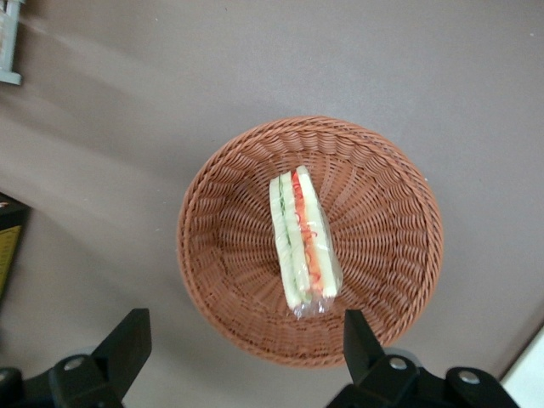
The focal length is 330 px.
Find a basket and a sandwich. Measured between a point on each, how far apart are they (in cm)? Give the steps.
Basket: pixel (385, 201), depth ≈ 39.1 cm
Sandwich: pixel (303, 245), depth ≈ 31.6 cm
Gap across the image ≈ 11.2 cm
Depth gap = 39.1 − 31.6 = 7.5 cm
Straight-line distance = √(gap across the image² + depth gap²) = √(11.2² + 7.5²) = 13.5 cm
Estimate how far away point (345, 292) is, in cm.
41.4
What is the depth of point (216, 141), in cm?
40.4
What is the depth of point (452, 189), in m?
0.390
